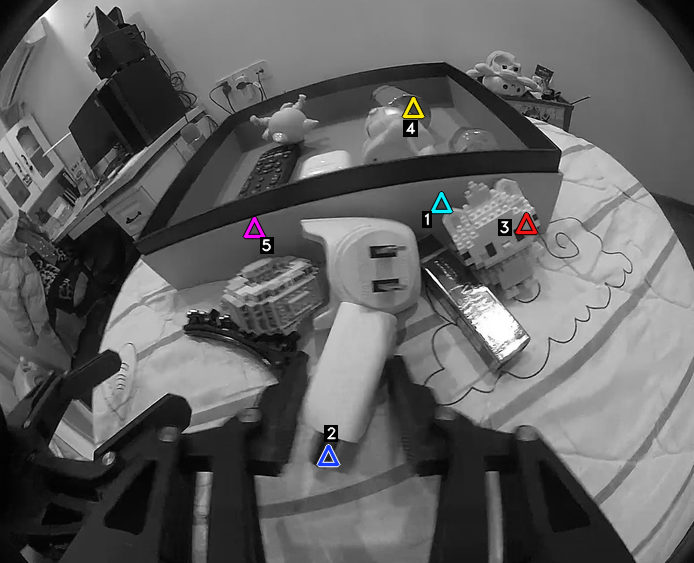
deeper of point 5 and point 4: Point 4
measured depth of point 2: 10.3 centimetres
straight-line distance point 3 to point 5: 13.9 centimetres
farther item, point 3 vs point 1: Point 1
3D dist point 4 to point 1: 13.2 centimetres
